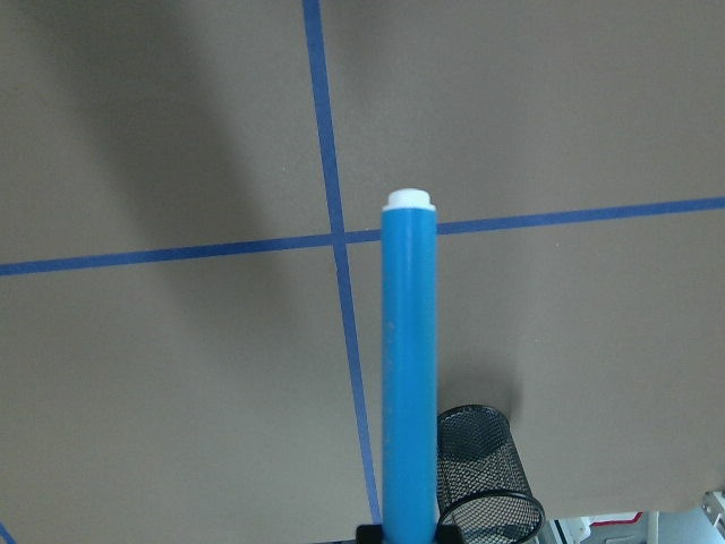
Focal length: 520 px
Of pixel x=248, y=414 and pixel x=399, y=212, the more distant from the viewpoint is pixel x=248, y=414.
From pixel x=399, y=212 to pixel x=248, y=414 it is 41.0 cm.
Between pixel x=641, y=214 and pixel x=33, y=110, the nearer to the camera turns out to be pixel x=33, y=110.
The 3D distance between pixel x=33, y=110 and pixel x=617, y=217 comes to 41.1 cm.
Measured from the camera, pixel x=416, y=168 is 36.4 cm away.
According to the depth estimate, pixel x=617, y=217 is 39.2 cm from the camera.
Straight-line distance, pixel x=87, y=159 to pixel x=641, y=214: 39.8 cm.
